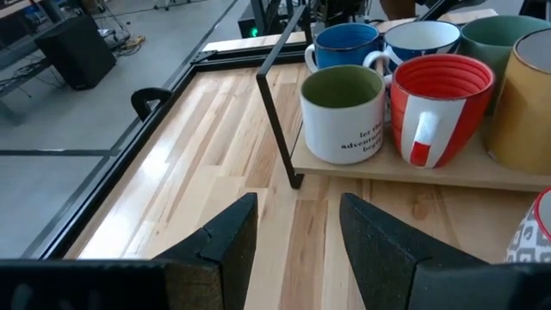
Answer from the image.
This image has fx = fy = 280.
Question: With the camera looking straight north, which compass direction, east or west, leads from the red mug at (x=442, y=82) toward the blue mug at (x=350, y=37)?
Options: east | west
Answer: west

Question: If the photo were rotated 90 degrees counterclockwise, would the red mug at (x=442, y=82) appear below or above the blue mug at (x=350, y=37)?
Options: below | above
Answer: above

